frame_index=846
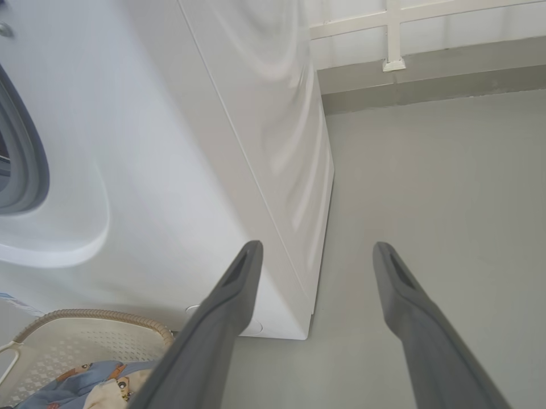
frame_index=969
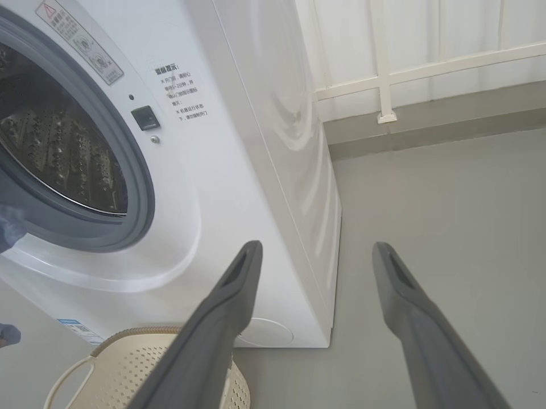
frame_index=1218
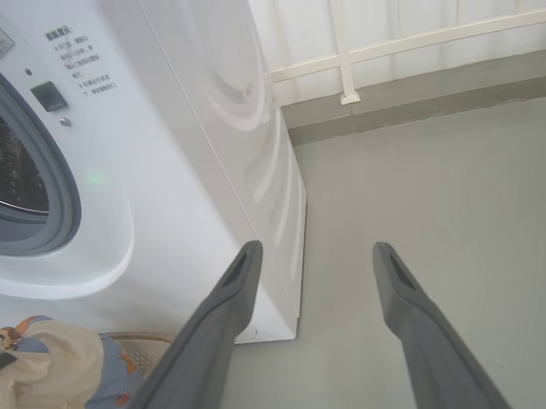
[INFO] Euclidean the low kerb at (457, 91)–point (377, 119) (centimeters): 28.1
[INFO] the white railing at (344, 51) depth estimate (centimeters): 103.3
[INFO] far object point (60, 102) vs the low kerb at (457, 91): low kerb at (457, 91)
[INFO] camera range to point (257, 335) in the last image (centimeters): 48.9
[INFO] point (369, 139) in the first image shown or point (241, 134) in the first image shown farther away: point (369, 139) in the first image shown
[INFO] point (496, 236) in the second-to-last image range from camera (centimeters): 58.0
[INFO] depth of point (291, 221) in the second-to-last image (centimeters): 38.5
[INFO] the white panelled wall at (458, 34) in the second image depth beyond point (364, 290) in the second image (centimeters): 34.8
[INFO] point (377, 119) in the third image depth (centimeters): 101.6
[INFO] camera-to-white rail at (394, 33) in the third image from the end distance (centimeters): 90.6
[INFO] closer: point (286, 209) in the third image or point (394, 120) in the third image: point (286, 209) in the third image
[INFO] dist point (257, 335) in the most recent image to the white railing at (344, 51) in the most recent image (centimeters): 100.8
